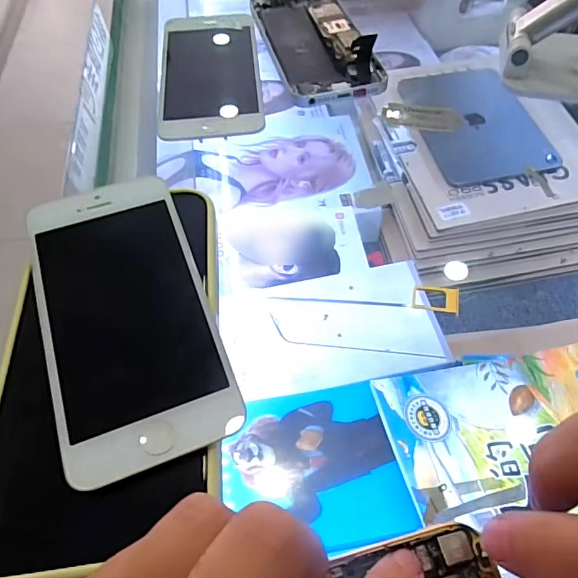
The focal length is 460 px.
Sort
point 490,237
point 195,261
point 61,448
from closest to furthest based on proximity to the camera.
1. point 61,448
2. point 195,261
3. point 490,237

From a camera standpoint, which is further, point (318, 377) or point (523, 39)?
point (318, 377)

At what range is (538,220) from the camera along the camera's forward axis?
48.3 cm

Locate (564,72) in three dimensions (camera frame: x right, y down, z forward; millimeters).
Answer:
(158, -124, 264)

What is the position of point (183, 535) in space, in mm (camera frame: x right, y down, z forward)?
(-24, 55, 102)

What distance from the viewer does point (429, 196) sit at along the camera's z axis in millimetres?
489

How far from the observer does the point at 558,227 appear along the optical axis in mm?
494

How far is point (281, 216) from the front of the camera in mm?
519

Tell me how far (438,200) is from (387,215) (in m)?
0.080

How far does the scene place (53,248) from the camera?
19.2cm

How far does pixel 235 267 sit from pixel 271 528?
379 mm

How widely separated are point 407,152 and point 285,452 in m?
0.381

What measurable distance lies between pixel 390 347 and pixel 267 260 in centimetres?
17.5

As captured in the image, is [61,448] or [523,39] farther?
[523,39]

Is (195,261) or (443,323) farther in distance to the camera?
(443,323)

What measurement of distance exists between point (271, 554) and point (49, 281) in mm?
137

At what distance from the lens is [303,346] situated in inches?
13.92

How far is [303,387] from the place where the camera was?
1.075ft

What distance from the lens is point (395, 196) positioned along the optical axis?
52.4 centimetres

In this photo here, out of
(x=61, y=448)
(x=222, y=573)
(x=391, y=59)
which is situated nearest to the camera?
(x=222, y=573)

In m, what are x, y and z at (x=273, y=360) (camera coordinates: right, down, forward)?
(-0.011, 0.053, 0.343)

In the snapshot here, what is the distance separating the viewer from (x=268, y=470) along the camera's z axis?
275mm

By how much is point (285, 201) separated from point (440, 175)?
0.174 meters
